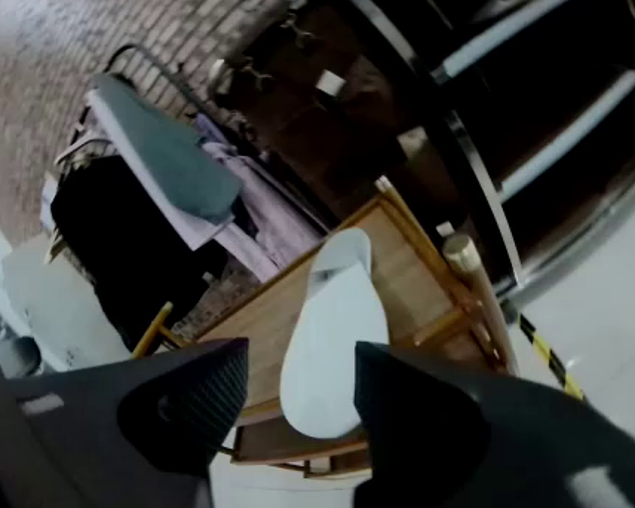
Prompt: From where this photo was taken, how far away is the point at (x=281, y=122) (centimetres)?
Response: 38.6 cm

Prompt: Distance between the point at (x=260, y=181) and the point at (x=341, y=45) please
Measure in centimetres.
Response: 34.7 cm

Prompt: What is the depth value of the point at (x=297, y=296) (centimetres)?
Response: 38.9 cm

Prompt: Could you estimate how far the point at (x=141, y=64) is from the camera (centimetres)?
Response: 56.1 cm

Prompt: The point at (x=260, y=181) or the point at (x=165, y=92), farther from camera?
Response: The point at (x=165, y=92)

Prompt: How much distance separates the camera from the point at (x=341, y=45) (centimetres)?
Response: 29.4 cm

